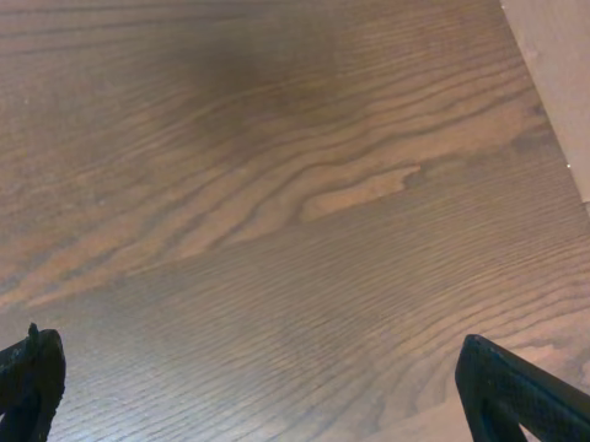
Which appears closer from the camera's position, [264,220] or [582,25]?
[264,220]

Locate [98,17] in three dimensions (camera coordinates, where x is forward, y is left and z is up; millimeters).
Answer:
(320, 165, 172)

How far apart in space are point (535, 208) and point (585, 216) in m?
0.057

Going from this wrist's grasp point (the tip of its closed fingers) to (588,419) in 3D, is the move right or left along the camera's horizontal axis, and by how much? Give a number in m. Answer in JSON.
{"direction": "right", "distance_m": 0.053}

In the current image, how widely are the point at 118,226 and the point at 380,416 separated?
26.0 centimetres

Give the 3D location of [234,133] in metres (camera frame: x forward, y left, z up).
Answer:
(0.334, 0.052, 0.074)

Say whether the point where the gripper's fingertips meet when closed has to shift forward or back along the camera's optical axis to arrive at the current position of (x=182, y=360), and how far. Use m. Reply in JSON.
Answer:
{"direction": "forward", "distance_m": 0.203}

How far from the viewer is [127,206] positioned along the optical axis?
30.4 centimetres

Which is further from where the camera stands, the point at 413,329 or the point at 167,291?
the point at 413,329

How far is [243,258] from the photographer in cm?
32.1

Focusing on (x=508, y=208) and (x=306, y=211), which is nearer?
(x=306, y=211)

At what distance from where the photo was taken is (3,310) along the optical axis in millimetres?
271

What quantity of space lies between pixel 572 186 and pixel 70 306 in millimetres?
467

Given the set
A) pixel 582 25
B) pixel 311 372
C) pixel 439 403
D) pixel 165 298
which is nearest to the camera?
pixel 165 298

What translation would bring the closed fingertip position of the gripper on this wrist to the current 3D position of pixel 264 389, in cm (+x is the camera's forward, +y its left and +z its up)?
(21.6, 1.5, -9.8)

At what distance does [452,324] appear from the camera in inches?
14.12

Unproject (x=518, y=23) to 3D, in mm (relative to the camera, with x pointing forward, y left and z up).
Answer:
(425, -226, 202)

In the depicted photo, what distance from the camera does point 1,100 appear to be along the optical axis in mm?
291

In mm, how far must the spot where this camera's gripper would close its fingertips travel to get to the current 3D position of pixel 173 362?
230

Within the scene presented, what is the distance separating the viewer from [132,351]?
0.951 feet

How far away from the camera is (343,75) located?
14.50 inches

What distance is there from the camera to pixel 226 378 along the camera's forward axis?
304 millimetres

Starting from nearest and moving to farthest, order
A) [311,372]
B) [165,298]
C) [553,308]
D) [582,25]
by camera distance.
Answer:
[165,298] → [311,372] → [553,308] → [582,25]

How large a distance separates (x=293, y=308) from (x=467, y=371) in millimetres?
236

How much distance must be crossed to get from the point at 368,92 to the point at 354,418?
281 millimetres

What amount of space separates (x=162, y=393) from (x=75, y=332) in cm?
8.0

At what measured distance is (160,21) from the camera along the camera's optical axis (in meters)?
0.332
